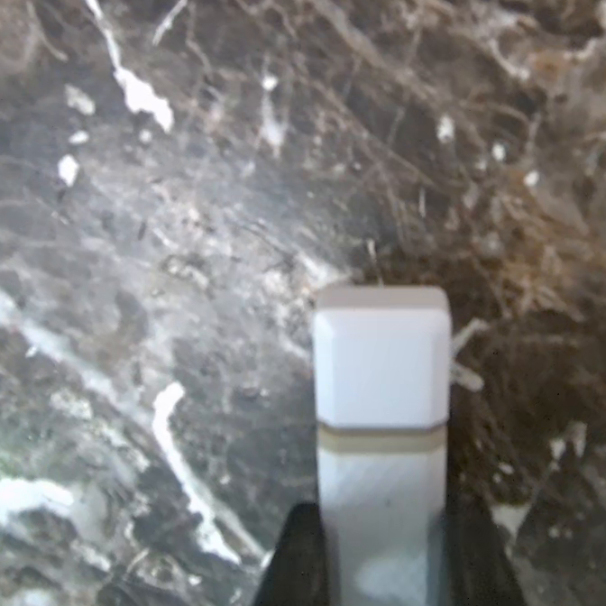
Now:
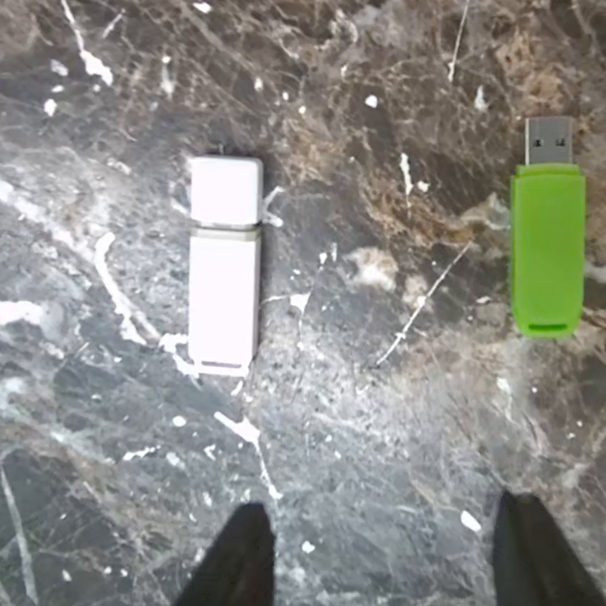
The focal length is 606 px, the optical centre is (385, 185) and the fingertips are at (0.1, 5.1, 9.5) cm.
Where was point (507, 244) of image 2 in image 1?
out of view
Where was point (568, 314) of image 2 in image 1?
out of view
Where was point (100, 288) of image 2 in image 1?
[163, 470]
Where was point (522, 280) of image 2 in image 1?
out of view
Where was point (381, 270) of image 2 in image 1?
out of view
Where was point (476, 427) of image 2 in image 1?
out of view
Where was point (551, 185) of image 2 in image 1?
out of view
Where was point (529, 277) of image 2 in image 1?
out of view
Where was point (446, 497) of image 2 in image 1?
out of view
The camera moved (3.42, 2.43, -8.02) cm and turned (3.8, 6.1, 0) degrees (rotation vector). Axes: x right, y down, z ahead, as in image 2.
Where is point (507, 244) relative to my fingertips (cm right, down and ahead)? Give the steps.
Same point in image 1: out of view, so can't triangulate
Depth by eye ≈ 16.9 cm
Right of the camera = (x - centre x) * depth / focal length = (507 - 385) * 16.9 / 606 = 3.4 cm
Down from the camera = (y - centre y) * depth / focal length = (244 - 185) * 16.9 / 606 = 1.6 cm
From the fingertips = (right, down, depth) - fingertips = (3.4, 1.6, 16.9) - (0.1, 5.1, 9.5) = (3.3, -3.5, 7.4) cm
Between the fingers? no
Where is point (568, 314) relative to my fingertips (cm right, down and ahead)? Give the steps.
Same point in image 1: out of view, so can't triangulate
Depth by eye ≈ 16.2 cm
Right of the camera ≈ 4.9 cm
Down from the camera ≈ 3.2 cm
From the fingertips = (right, down, depth) - fingertips = (4.9, 3.2, 16.2) - (0.1, 5.1, 9.5) = (4.8, -1.9, 6.7) cm
Between the fingers? no
